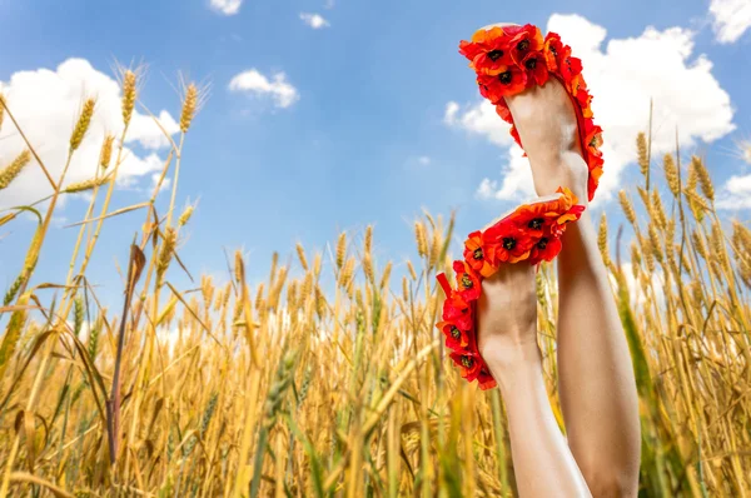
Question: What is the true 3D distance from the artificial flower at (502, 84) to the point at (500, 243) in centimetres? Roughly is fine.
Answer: 22 centimetres

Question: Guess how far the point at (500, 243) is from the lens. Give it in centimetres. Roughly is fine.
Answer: 82 centimetres

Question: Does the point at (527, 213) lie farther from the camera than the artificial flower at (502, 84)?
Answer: no

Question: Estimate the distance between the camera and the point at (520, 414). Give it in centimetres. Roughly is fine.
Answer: 78 centimetres

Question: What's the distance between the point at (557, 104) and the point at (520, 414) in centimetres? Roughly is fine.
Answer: 36 centimetres

